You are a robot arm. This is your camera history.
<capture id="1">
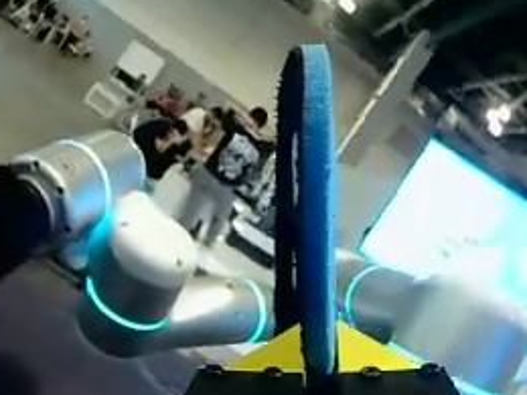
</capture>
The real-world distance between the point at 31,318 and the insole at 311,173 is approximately 87.4 centimeters.
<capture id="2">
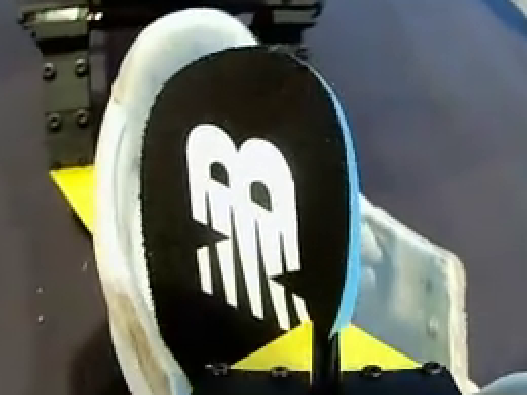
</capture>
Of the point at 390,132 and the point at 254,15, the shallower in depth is the point at 254,15.
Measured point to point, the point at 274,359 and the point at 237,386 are 1.5 centimeters apart.
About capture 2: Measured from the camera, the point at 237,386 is 8.6 centimeters away.
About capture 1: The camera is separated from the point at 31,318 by 76.5 centimeters.
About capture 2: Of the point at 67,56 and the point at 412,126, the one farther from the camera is the point at 412,126.
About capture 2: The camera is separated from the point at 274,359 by 9.8 centimeters.
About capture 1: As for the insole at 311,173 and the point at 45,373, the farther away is the point at 45,373.
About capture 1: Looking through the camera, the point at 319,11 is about 738.6 centimeters away.
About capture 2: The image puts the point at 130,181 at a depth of 13.6 centimeters.
